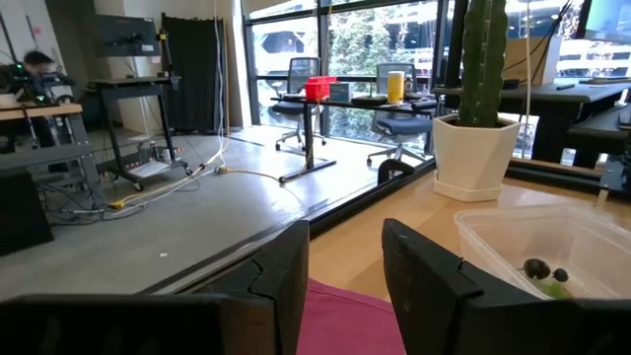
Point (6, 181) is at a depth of 1.8 m.
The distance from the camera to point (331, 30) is 3.6 m.
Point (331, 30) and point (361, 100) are 1.9 m apart.
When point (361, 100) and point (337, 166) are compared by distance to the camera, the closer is point (361, 100).
